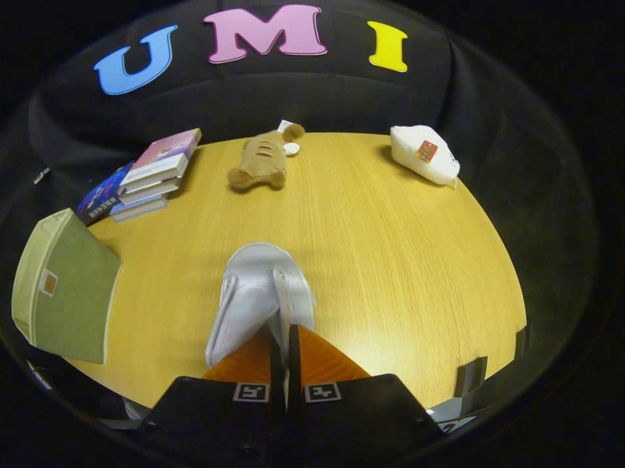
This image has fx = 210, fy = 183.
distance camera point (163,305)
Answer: Approximately 25.9 centimetres.
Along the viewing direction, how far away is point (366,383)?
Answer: Approximately 6.4 centimetres.
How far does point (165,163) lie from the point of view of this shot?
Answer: Approximately 35.1 centimetres.
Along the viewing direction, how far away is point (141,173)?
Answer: Approximately 33.7 centimetres.
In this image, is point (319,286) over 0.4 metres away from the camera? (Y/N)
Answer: N.
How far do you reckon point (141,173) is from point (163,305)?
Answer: Approximately 32.7 centimetres.
